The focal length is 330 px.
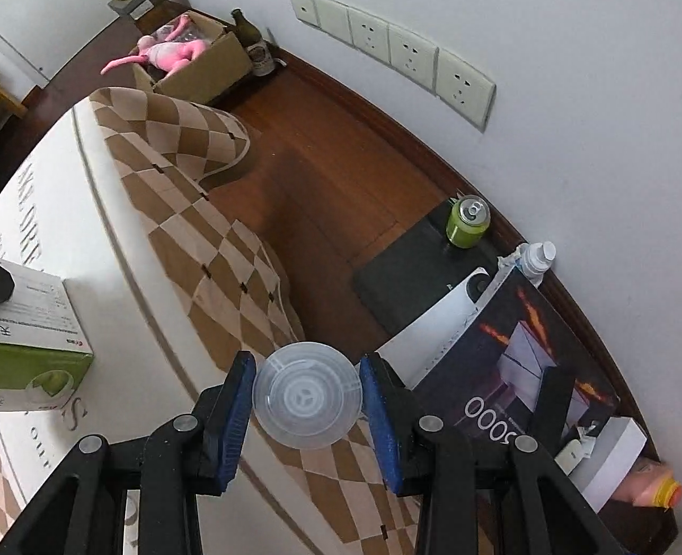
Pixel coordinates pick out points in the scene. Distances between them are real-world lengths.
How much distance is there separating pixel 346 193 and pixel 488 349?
1.240 ft

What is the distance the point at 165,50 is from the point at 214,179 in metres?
0.530

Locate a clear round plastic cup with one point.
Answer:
[307, 397]

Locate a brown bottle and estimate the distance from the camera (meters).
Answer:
(251, 42), 0.641 meters

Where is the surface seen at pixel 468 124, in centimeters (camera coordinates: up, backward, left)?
(21.7, -41.1, -18.7)

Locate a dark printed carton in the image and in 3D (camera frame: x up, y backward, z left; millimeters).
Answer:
(516, 357), at (-117, -429, -264)

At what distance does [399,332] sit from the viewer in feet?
1.666

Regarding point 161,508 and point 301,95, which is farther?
point 301,95

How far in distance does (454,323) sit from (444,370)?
0.089 meters

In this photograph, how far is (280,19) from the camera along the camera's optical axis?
0.555m

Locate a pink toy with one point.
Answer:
[188,55]

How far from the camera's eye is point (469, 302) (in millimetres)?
501

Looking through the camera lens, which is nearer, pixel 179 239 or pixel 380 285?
pixel 179 239

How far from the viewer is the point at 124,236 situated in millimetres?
161

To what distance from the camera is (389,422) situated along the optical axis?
0.080 metres

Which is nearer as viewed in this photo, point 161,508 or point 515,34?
point 161,508

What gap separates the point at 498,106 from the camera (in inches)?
13.23

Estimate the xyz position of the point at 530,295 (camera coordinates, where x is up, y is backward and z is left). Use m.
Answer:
(-0.027, -0.443, -0.291)

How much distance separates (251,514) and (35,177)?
0.340 metres

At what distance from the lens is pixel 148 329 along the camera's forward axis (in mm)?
141

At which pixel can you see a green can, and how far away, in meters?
(467, 222), 0.471 meters

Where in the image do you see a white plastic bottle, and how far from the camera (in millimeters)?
(535, 257), 409 millimeters

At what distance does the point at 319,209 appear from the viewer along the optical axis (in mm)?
613
